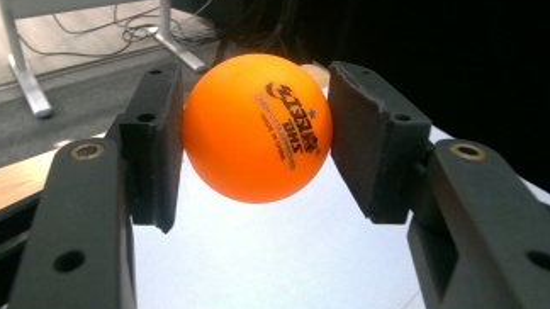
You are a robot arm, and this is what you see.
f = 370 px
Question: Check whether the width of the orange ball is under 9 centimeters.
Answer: yes

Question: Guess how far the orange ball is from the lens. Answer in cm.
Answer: 9.9

